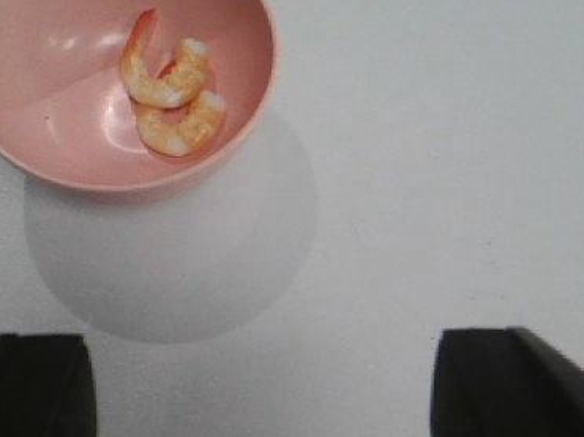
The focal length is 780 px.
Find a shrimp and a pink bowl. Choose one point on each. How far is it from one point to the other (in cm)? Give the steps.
Shrimp: pixel (175, 139), depth ~ 36.1 cm
Pink bowl: pixel (49, 26), depth ~ 36.6 cm
Offset in the image plane ~ 8.0 cm
Depth offset = 36.6 - 36.1 = 0.5 cm
Distance = sqrt(offset in the image plane**2 + depth offset**2) = sqrt(8.0**2 + 0.5**2) = 8.0 cm
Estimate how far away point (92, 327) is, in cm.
34.1
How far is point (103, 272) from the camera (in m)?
0.35
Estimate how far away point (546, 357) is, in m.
0.10
